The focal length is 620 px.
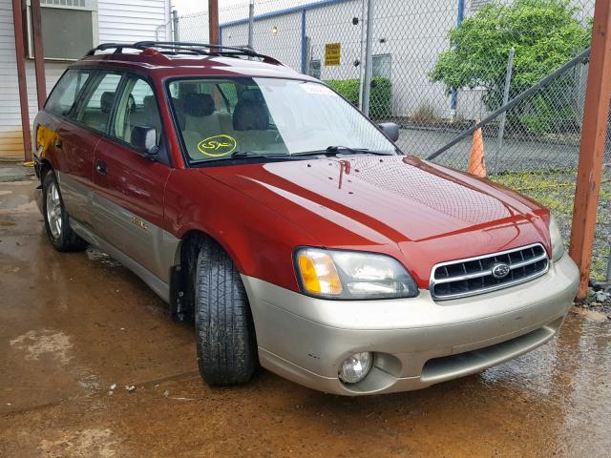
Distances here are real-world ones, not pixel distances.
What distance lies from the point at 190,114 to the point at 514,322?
2176 millimetres

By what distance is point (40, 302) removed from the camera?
4.27 m

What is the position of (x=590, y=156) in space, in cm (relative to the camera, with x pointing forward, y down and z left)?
(409, -48, -189)

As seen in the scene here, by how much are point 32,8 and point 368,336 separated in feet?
31.2

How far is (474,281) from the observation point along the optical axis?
2.62 meters

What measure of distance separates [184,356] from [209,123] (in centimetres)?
137

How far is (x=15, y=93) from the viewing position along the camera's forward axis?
457 inches

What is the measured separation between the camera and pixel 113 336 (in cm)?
374

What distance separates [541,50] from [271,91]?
33.1ft

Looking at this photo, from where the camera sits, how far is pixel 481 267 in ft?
8.63

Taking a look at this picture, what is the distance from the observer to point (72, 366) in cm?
333

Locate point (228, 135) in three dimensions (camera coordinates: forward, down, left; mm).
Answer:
(3648, -552, 456)

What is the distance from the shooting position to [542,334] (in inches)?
117

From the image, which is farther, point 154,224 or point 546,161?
point 546,161

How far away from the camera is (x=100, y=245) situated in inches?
173

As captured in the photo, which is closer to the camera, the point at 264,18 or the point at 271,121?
the point at 271,121

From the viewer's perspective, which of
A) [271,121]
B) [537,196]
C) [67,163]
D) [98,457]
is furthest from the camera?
[537,196]

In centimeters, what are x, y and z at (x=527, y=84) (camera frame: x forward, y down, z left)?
(1207, -284, -435)

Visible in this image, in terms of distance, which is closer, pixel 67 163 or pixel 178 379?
pixel 178 379

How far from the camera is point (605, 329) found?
3979mm

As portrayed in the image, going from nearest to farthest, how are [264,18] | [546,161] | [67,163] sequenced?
1. [67,163]
2. [546,161]
3. [264,18]

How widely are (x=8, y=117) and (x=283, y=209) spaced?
10.7m

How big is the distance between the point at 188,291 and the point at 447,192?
151cm
